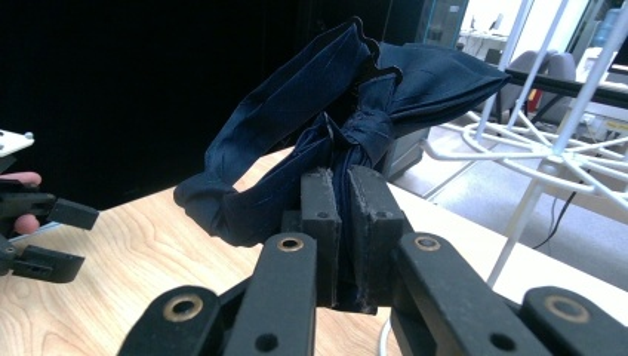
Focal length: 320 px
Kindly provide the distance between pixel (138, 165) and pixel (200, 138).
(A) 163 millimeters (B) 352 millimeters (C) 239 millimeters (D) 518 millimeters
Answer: (C) 239 millimeters
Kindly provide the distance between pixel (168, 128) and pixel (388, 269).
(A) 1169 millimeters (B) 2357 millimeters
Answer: (A) 1169 millimeters
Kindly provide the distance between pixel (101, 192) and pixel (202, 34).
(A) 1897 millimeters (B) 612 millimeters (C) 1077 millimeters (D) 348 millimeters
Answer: (B) 612 millimeters
